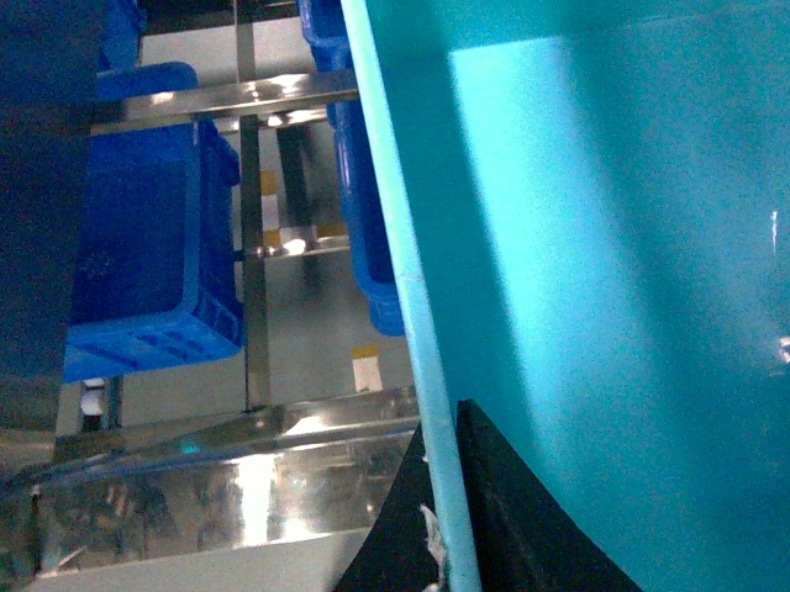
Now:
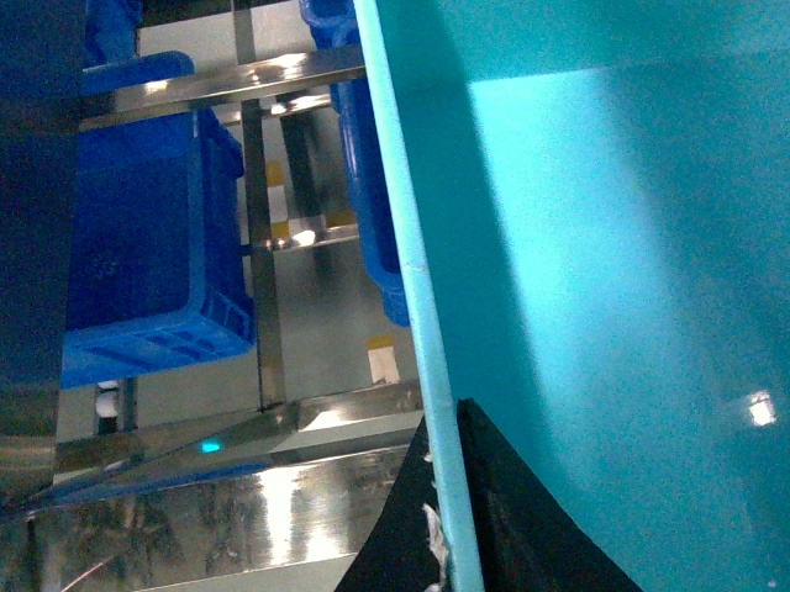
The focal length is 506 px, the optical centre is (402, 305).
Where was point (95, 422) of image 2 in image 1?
[79, 420]
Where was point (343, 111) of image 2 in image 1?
[339, 127]
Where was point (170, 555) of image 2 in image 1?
[165, 531]
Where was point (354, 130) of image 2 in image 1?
[349, 145]
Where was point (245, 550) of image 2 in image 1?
[235, 528]
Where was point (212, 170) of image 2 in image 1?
[210, 178]
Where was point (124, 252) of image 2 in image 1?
[117, 253]
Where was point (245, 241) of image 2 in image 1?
[237, 247]
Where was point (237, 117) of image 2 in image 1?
[235, 127]
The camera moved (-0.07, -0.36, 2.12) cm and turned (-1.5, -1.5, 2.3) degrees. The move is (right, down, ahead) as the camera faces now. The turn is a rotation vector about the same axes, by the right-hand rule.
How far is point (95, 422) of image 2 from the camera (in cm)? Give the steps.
In image 1: (79, 420)
Lens distortion: small
Corrected for the turn = (79, 420) rotated by (1.5, 1.5, -2.3) degrees = (104, 417)
Shift in x = 104 − 95 = 9 px, too small to triangulate
Depth ≈ 59.9 cm
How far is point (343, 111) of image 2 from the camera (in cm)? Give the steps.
In image 1: (339, 127)
Lens distortion: small
Corrected for the turn = (339, 127) rotated by (1.5, 1.5, -2.3) degrees = (344, 115)
Shift in y = 115 − 111 = 4 px, too small to triangulate
Depth ≈ 50.1 cm
